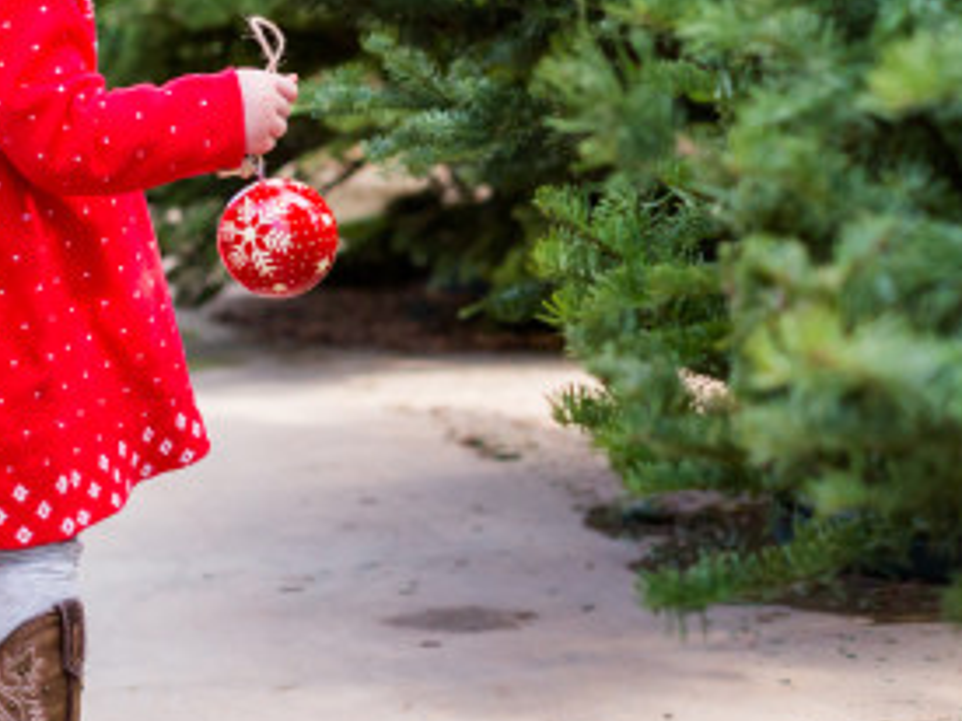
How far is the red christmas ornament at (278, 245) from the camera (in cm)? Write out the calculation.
Edge pixels: (215, 237), (341, 238)
Physical size ≈ 16.9 cm
Size in pixels = √((341 − 215)² + (238 − 237)²) = 126 px
Focal length ≈ 2590 px
Depth = focal length × physical size ÷ size in pixels = 2590 × 16.9 ÷ 126 = 347.4 cm
